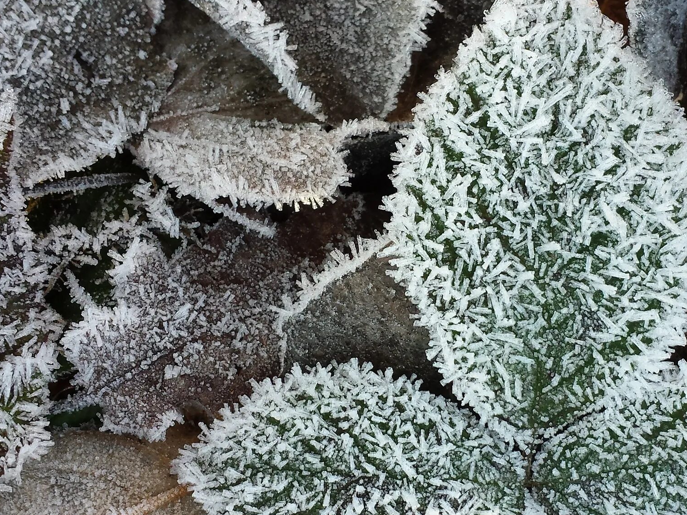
[request] Depth reading at the curled dry leaf @ (195, 322) (cm)?
[reply] 14.3 cm
